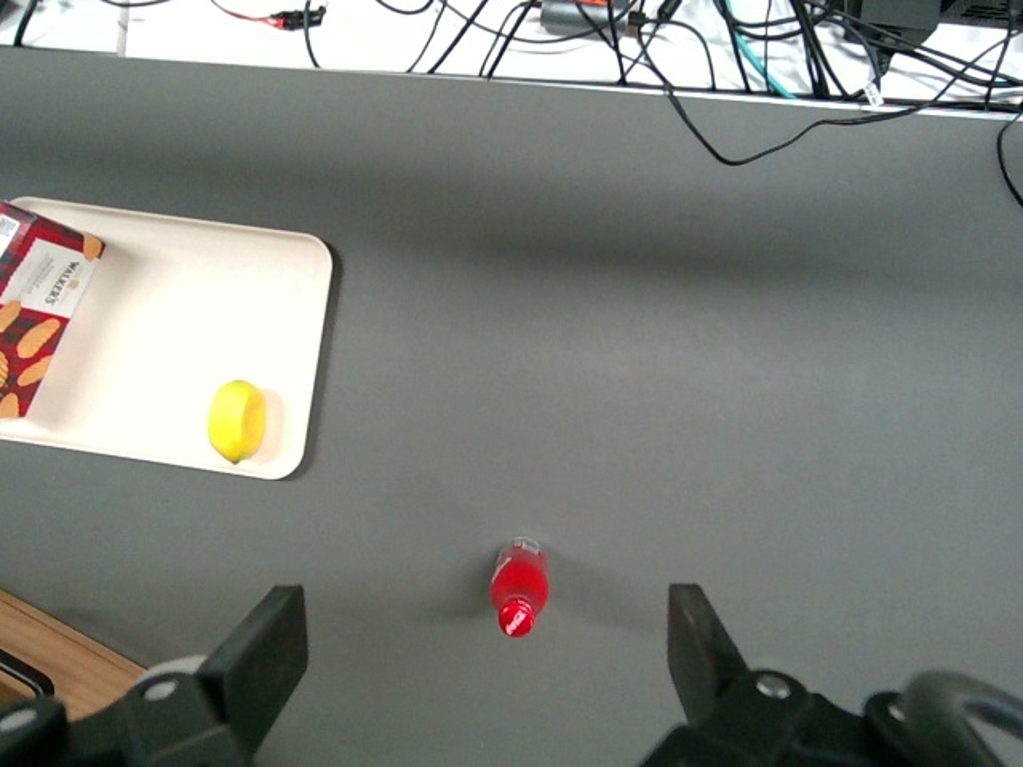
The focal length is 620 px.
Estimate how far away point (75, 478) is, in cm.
66.0
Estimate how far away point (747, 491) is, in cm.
65.5
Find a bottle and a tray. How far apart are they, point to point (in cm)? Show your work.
Bottle: pixel (520, 590), depth: about 49.9 cm
Tray: pixel (194, 307), depth: about 66.8 cm
Difference across the image: about 43.5 cm
Depth difference = 66.8 - 49.9 = 16.9 cm
Distance = sqrt(difference across the image^2 + depth difference^2) = sqrt(43.5^2 + 16.9^2) = 46.7 cm
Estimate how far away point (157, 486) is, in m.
0.659
